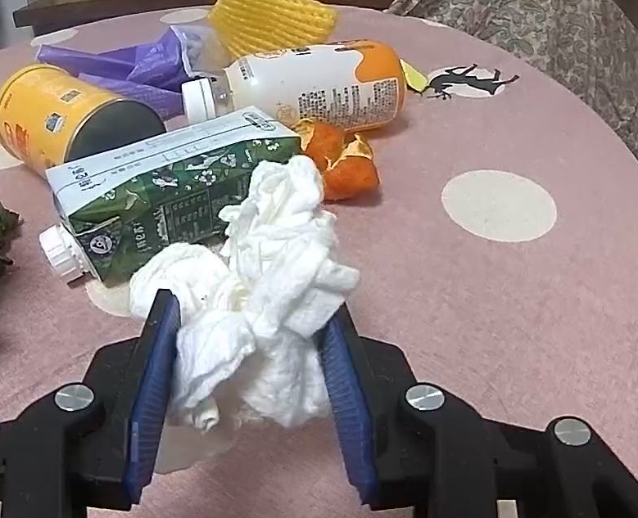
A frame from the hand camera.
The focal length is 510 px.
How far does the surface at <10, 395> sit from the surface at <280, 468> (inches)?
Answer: About 4.5 inches.
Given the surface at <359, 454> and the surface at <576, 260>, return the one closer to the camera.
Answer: That would be the surface at <359, 454>.
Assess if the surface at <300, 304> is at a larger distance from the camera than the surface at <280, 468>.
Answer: No.
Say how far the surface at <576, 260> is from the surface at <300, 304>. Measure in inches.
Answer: They're about 7.5 inches apart.
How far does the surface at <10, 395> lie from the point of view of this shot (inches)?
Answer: Its depth is about 6.9 inches.
